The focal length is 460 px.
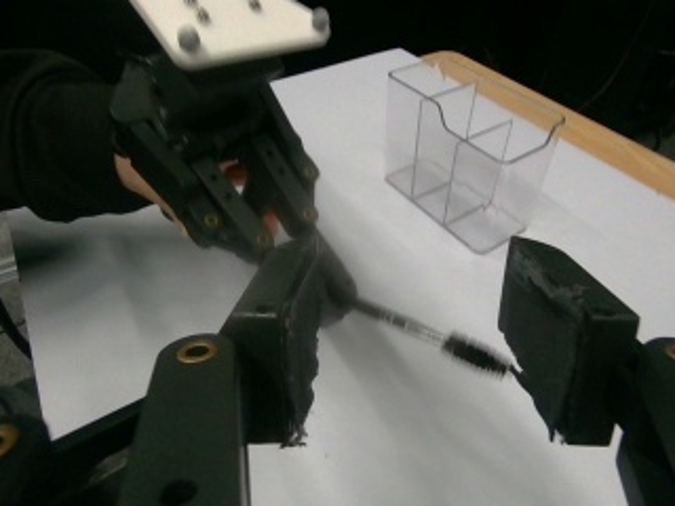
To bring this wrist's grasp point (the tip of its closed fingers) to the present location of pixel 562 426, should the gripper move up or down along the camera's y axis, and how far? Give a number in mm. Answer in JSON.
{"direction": "down", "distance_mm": 23}

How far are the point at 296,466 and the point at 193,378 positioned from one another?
8.21 inches

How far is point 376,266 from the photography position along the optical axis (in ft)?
1.143

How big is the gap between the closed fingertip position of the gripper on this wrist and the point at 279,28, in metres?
0.107

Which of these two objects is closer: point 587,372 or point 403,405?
point 587,372

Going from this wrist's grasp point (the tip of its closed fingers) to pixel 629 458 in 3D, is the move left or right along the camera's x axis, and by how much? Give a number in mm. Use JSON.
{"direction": "right", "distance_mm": 27}

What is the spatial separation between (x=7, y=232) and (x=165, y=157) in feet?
4.441

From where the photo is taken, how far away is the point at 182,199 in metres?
0.190

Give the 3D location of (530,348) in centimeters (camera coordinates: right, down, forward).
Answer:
(3.7, 1.8, 8.5)

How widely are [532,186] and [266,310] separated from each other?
303 mm

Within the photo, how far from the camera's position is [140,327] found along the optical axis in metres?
0.316

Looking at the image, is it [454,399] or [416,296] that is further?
[416,296]

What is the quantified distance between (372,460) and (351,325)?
90 millimetres

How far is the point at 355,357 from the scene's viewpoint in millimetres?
293

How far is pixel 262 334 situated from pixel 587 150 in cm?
51.6

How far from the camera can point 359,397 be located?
27.3 centimetres

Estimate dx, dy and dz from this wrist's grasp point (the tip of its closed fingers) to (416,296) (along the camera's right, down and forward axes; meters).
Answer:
(0.041, 0.025, 0.214)

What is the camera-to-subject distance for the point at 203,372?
0.210ft

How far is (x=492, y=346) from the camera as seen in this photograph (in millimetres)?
294

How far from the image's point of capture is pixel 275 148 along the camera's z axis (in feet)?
0.702

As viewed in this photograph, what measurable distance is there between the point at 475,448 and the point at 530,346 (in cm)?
19.1

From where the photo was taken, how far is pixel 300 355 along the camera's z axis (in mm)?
79

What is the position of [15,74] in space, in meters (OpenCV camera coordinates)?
(-0.167, -0.093, 0.247)

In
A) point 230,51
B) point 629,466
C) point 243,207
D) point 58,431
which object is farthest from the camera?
point 58,431

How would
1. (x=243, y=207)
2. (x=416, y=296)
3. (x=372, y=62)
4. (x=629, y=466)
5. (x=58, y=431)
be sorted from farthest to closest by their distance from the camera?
(x=372, y=62), (x=416, y=296), (x=58, y=431), (x=243, y=207), (x=629, y=466)

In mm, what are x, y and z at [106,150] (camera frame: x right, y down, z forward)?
(-116, -52, 237)

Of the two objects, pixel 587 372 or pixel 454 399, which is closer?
pixel 587 372
